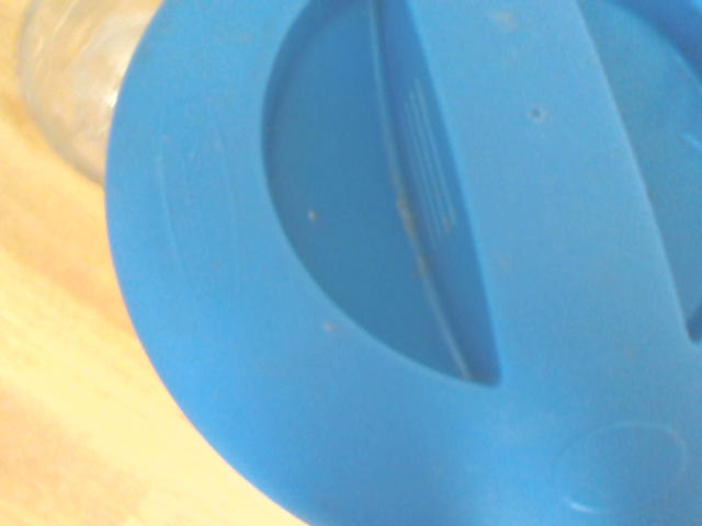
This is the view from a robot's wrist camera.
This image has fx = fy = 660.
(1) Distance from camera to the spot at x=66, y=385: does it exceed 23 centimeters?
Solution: yep
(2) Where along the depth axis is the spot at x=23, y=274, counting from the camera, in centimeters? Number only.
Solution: 34.4
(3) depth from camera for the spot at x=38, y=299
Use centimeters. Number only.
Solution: 34.7
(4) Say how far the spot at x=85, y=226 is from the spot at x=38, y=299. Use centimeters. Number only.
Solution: 4.5
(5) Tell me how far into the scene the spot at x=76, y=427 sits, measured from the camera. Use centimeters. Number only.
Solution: 35.8
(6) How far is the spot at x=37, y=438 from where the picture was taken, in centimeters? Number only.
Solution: 35.2
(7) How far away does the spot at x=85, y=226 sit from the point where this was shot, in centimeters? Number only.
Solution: 34.7
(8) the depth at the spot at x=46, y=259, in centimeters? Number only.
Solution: 34.5
